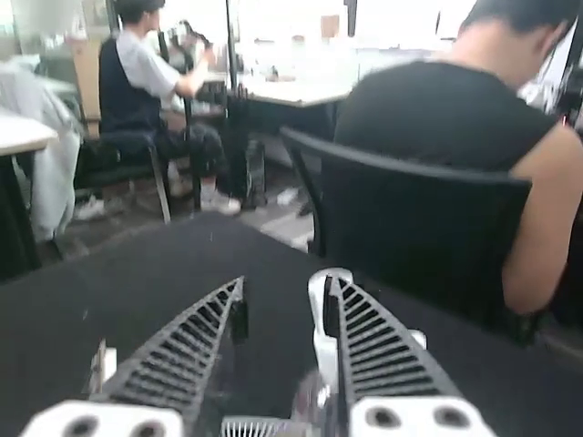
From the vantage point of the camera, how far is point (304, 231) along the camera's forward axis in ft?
7.13

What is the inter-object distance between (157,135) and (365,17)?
4.710 ft

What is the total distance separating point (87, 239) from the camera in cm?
206.1

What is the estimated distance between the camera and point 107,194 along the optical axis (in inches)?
97.50

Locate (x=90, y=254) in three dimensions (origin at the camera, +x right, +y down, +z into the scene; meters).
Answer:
(-0.303, 0.062, 0.650)

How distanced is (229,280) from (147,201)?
201.2 cm

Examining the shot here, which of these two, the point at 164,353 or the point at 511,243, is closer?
the point at 164,353

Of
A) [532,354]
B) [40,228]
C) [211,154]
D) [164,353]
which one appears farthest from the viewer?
[211,154]

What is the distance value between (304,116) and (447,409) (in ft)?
7.37

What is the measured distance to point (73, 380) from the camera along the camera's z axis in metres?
0.44

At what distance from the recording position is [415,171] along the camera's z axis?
57.1cm

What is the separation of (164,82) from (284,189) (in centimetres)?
104.4

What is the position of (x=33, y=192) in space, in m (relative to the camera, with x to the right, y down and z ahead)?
(-0.998, -0.090, 1.650)

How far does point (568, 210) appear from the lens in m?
0.54

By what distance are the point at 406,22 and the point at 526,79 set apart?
6.439 ft

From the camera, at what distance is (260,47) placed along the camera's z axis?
281.6 cm

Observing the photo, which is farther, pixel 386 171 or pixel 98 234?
pixel 98 234

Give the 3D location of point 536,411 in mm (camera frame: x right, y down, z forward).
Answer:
(237, 184, 387)

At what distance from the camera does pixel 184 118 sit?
82.53 inches

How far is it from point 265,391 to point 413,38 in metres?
2.40

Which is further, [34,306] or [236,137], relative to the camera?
[236,137]

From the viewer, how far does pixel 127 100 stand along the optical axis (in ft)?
6.11

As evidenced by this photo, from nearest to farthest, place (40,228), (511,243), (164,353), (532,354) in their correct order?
(164,353) < (532,354) < (511,243) < (40,228)
